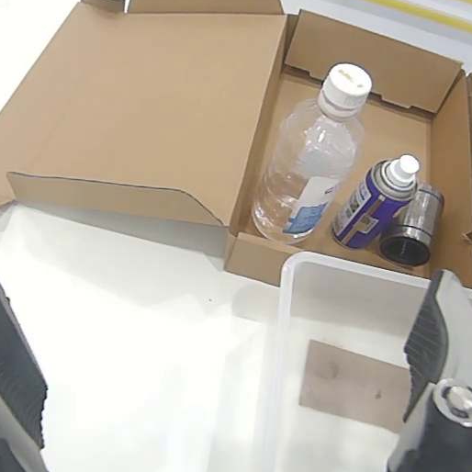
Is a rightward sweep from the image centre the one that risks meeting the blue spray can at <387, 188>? yes
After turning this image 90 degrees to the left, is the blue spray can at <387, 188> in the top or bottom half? top
